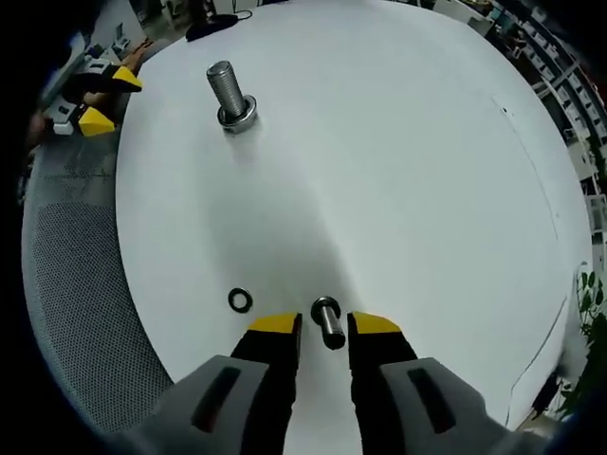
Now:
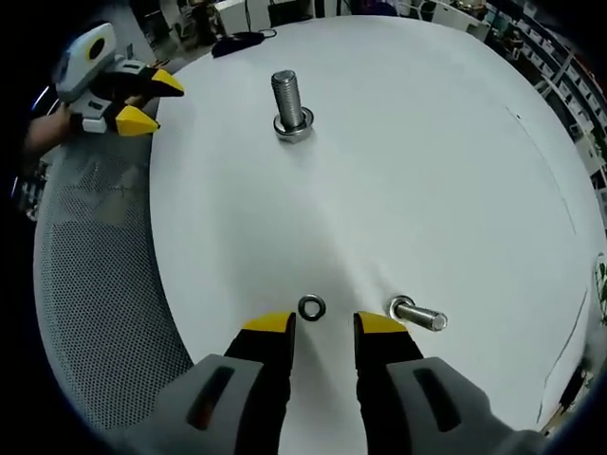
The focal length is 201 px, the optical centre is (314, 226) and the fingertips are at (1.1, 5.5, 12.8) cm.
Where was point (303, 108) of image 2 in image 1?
[248, 96]
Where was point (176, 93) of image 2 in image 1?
[135, 89]
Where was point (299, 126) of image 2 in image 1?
[241, 116]
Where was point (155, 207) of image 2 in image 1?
[120, 201]
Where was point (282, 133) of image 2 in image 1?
[223, 123]
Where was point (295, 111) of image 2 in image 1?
[235, 100]
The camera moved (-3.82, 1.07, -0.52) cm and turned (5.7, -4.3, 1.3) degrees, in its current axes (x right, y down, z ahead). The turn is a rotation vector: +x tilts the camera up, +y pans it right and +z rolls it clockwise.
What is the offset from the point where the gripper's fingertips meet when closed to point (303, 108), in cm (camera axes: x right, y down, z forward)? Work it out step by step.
Same point in image 1: (248, 96)
Lens distortion: too large to triangulate
Estimated depth ≈ 16.4 cm
Right of the camera ≈ -1.0 cm
Down from the camera ≈ -11.0 cm
Offset = (right, down, depth) − fingertips = (-1.0, -11.0, 16.4) − (1.1, 5.5, 12.8) = (-2.1, -16.5, 3.6) cm
Between the fingers? no
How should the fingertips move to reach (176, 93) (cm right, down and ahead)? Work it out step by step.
Same point in image 1: (135, 89)
Lens distortion: too large to triangulate
Estimated depth ≈ 14.0 cm
Right of the camera ≈ -14.8 cm
Down from the camera ≈ -14.2 cm
Offset = (right, down, depth) − fingertips = (-14.8, -14.2, 14.0) − (1.1, 5.5, 12.8) = (-15.9, -19.7, 1.2) cm
Between the fingers? no
